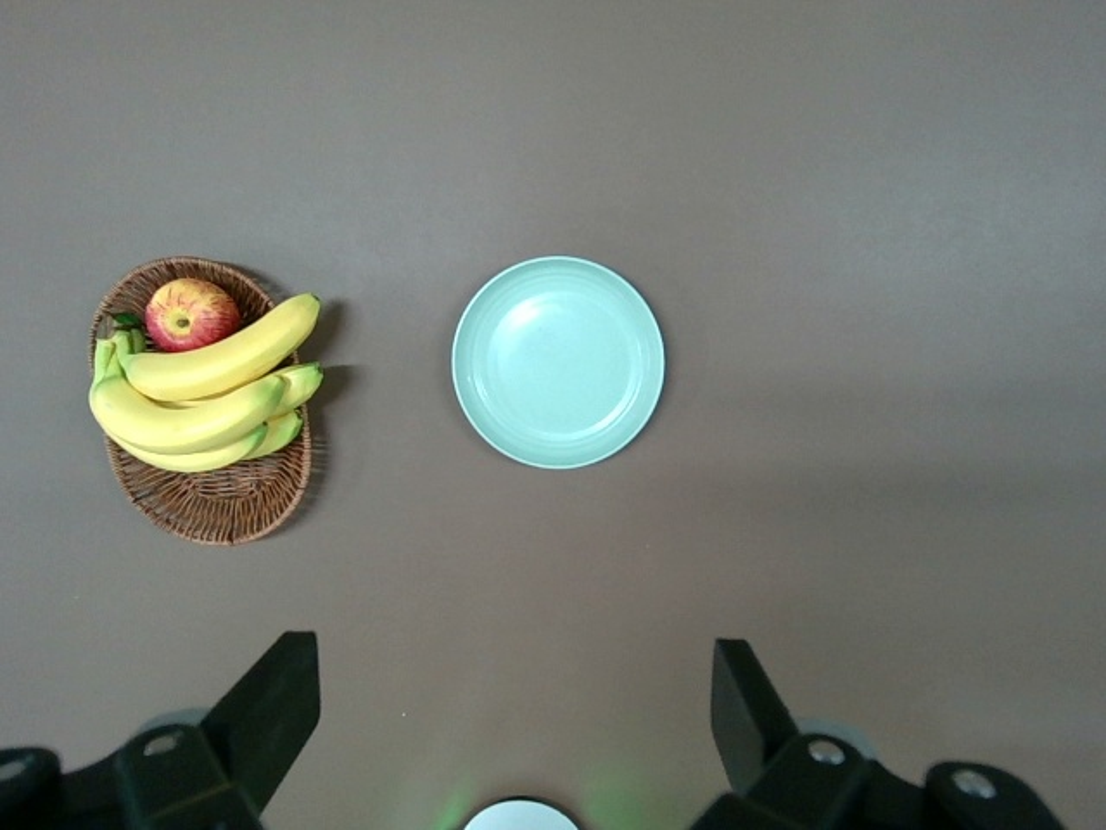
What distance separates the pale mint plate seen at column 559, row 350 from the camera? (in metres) 0.644 metres.
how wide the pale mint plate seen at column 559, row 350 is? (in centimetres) 19.8 centimetres.
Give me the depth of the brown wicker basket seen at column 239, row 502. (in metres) 0.682 metres.
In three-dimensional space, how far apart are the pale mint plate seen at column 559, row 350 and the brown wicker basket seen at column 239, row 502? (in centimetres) 36.2 centimetres.
